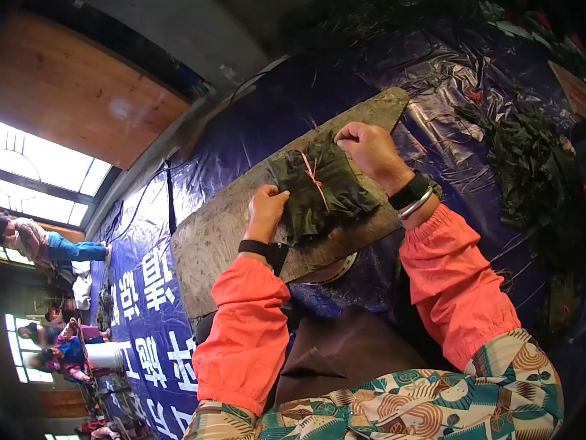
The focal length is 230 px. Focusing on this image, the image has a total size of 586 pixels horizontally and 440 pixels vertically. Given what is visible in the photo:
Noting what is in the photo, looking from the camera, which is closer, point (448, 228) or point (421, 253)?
point (448, 228)

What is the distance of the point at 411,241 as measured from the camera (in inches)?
11.14

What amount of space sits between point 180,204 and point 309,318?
1.160 metres

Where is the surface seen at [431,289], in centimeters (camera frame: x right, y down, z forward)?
(18.3, 9.2, 24.7)

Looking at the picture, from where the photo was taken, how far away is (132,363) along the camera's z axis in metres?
1.325

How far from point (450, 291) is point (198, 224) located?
612mm

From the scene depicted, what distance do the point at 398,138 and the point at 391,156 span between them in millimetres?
626

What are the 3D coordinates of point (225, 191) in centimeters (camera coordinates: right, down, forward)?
(-18.1, -7.6, 58.6)

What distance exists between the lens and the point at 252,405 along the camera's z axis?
0.646 ft

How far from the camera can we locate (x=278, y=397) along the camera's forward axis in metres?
0.283

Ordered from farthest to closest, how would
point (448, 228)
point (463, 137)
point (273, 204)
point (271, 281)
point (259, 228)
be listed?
point (463, 137)
point (273, 204)
point (259, 228)
point (271, 281)
point (448, 228)

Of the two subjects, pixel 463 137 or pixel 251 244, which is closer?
pixel 251 244

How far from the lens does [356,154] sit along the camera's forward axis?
0.994ft

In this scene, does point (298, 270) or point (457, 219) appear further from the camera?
point (298, 270)

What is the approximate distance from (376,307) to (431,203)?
0.560 metres

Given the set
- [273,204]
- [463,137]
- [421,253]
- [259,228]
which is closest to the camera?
[421,253]

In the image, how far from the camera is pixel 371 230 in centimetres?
40.3

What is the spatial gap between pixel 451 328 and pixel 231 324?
0.290 meters

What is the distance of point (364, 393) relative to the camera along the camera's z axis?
0.192 m

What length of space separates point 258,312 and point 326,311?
0.545 meters

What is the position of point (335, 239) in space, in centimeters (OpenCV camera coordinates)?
(8.3, 3.9, 43.1)

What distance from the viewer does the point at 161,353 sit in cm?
117.5

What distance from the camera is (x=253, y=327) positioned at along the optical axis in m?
0.288
